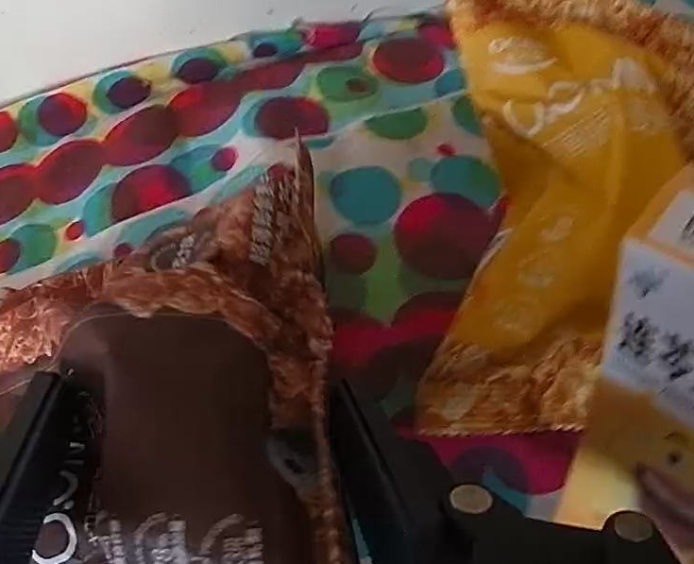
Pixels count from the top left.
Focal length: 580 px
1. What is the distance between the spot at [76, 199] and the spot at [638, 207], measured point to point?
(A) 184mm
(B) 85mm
(A) 184mm
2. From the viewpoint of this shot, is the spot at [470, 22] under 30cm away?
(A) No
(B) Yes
(B) Yes
